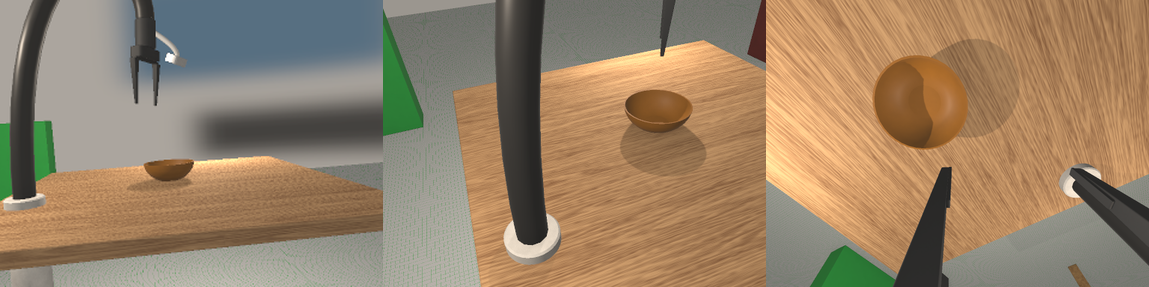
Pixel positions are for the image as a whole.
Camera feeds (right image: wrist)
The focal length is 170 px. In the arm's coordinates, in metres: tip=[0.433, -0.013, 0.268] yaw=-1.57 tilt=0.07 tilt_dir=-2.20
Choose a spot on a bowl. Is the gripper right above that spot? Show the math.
Bowl: pixel (920, 102)
Where the gripper would land: (971, 106)
Offset right in the image ≈ -0.097 m
Offset up in the image ≈ 0.008 m
Image right, in the arm's axes = (cos(yaw), sin(yaw)) = (cos(-1.57), sin(-1.57)) = (0.001, -1.000)
Image up, in the arm's axes = (-sin(yaw), cos(yaw)) = (1.000, 0.001)
Move = offset right · image right + offset up · image up = -0.097 · (0.001, -1.000) + 0.008 · (1.000, 0.001) = (0.008, 0.097) m
Goal = tip + move = (0.433, -0.013) + (0.008, 0.097) = (0.441, 0.084) m
Length of the move = √(0.008² + 0.097²) = 0.097 m
Lined up (within 0.02 m)? 0.097 ≥ 0.02, so no
